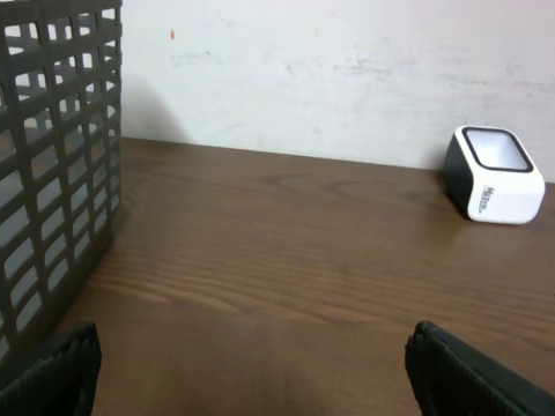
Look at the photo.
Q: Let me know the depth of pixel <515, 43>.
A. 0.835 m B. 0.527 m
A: B
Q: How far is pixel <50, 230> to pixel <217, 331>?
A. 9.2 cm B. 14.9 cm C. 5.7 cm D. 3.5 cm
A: B
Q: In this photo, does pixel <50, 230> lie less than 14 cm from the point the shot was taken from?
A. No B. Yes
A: A
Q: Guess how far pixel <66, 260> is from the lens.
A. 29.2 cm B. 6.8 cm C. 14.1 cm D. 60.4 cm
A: A
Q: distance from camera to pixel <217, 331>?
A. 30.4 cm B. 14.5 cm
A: A
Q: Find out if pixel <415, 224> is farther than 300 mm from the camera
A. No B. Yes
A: B
